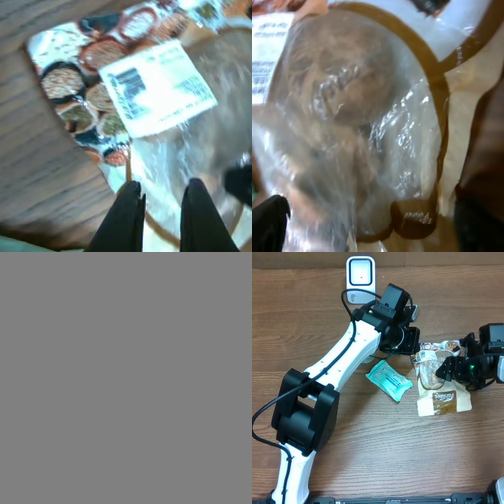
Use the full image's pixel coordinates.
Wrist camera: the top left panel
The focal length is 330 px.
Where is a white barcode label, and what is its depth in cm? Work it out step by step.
Location: (156, 89)
Endpoints: (116, 108), (195, 69)
Size in the image = sqrt((195 - 116)^2 + (108 - 69)^2) = 88 px
Real size: about 4.7 cm
Distance from the camera = focal length * real size / size in the image = 330 * 4.7 / 88 = 17.6 cm
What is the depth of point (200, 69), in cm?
17.9
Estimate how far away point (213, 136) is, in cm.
18.3
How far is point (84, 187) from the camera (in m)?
0.179
